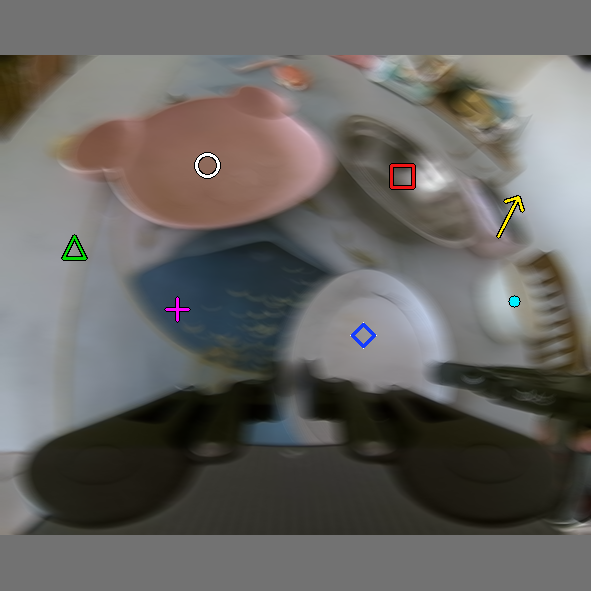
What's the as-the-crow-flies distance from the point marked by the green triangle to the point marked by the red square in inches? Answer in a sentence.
The distance from the point marked by the green triangle to the point marked by the red square is 14.6 inches.
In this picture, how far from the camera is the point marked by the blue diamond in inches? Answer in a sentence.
The distance from the camera to the point marked by the blue diamond is 7.6 inches.
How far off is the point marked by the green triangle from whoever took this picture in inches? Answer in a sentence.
The image puts the point marked by the green triangle at a depth of 6.1 inches.
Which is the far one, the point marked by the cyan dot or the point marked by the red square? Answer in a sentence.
Checking the point marked by the cyan dot against the point marked by the red square, the farther from the camera turns out to be the point marked by the red square.
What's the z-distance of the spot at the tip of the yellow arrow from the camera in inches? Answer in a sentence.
From where the picture was taken, the spot at the tip of the yellow arrow is about 32.6 inches away.
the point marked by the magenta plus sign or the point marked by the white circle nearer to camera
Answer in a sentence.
Of the point marked by the magenta plus sign and the point marked by the white circle, the camera is closer to the point marked by the magenta plus sign.
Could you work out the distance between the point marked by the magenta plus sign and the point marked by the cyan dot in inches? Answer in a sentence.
The point marked by the magenta plus sign and the point marked by the cyan dot are 13.6 inches apart.
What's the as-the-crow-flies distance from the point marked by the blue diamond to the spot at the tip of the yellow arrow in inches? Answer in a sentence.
The distance separating the point marked by the blue diamond and the spot at the tip of the yellow arrow is roughly 47.7 inches.
